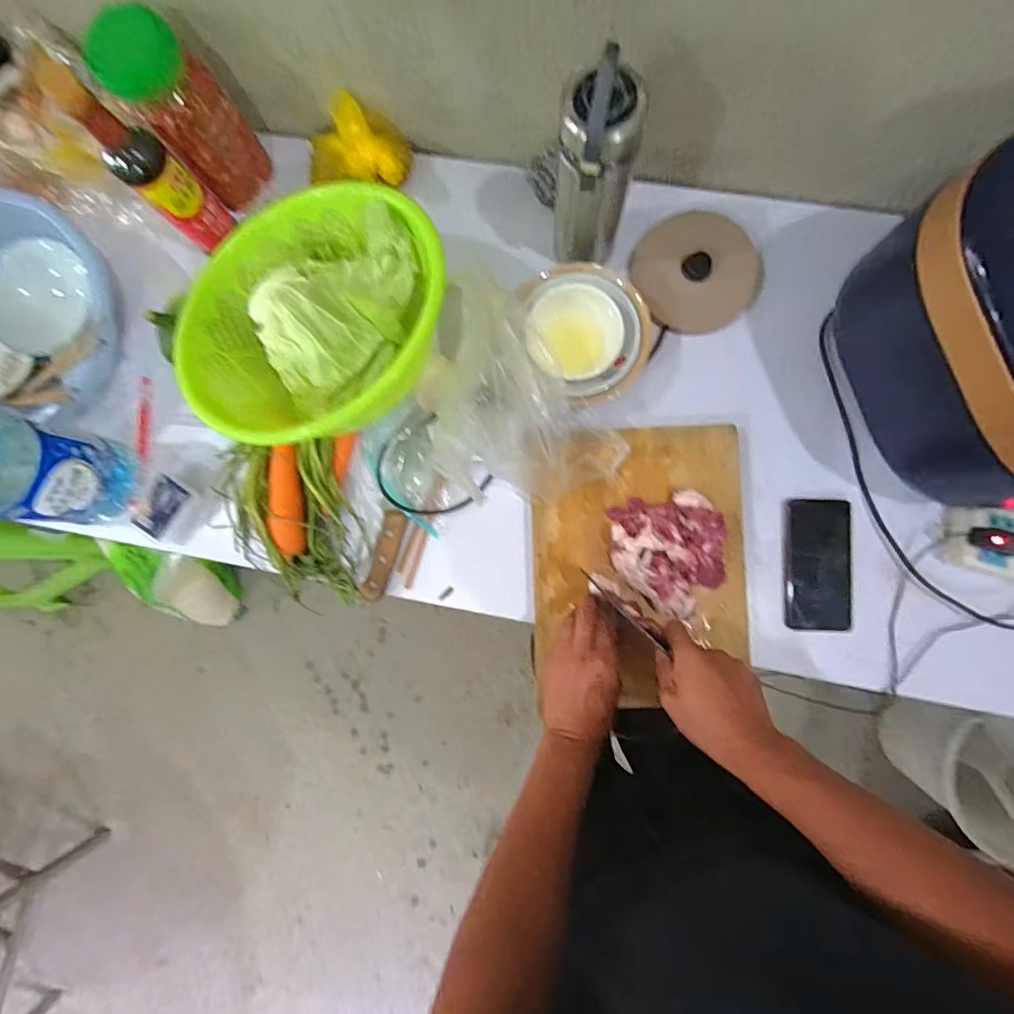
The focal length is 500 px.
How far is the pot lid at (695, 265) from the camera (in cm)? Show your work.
Endpoints: (627, 273), (762, 273)
Physical span ≈ 17.4 cm
Span in the image = 762 - 627 = 135 px
Depth = focal length * physical span / span in the image = 500 * 17.4 / 135 = 64.4 cm
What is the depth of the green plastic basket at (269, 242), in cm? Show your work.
Endpoints: (179, 313), (441, 313)
Physical span ≈ 30.0 cm
Span in the image = 441 - 179 = 262 px
Depth = focal length * physical span / span in the image = 500 * 30.0 / 262 = 57.3 cm
